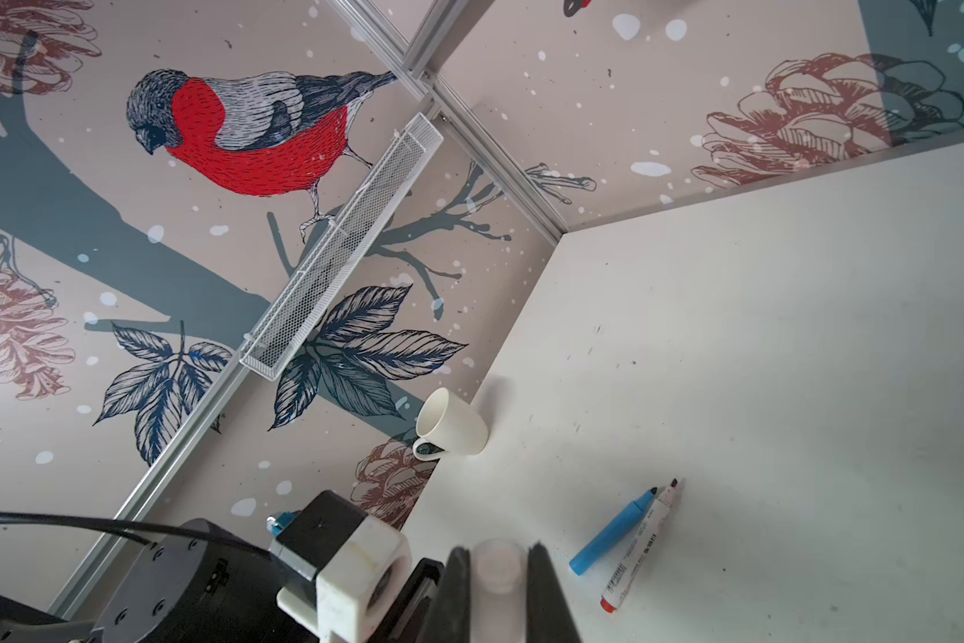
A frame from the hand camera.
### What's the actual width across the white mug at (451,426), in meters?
0.107 m

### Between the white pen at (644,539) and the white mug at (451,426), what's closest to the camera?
The white pen

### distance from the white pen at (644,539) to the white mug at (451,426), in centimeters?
32.3 cm

